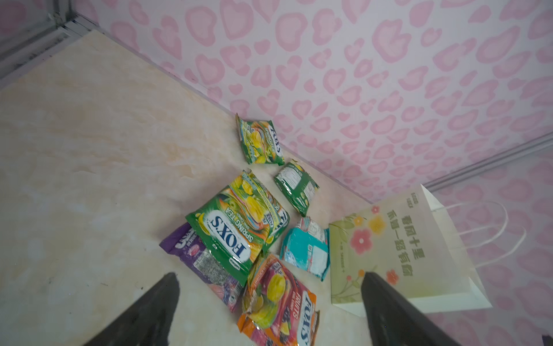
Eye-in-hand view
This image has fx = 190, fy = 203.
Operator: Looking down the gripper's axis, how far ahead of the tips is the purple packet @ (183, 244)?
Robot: 0.163 m
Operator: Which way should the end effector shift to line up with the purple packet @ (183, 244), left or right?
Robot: left
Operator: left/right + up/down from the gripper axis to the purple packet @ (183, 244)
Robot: 0.131 m to the left / 0.140 m down
